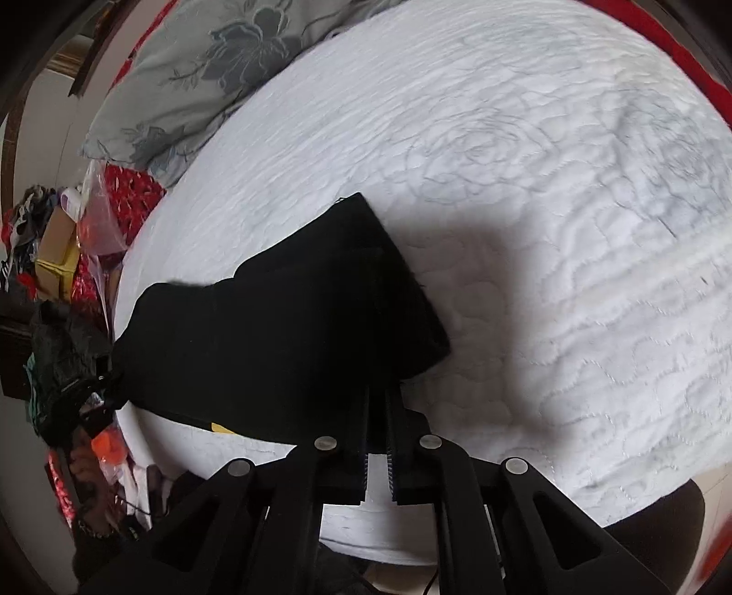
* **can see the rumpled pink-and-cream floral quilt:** No
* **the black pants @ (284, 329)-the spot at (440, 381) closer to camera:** The spot at (440, 381)
